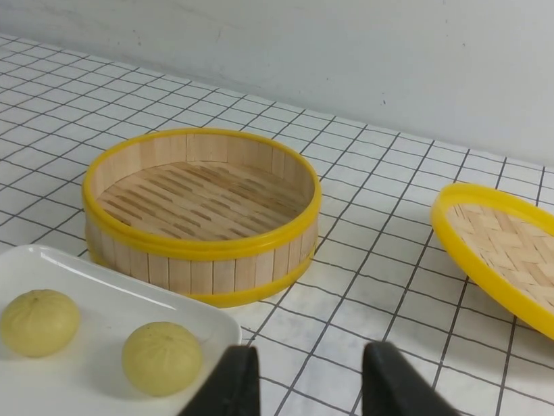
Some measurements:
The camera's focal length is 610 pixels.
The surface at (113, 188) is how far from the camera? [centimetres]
The depth is 62cm.
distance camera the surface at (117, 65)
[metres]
1.04m or so.
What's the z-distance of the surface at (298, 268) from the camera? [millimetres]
The surface at (298, 268) sits about 559mm away.
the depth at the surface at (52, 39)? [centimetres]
Roughly 111cm from the viewpoint.
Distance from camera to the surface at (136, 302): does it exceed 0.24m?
yep
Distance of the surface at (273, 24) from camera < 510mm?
nope
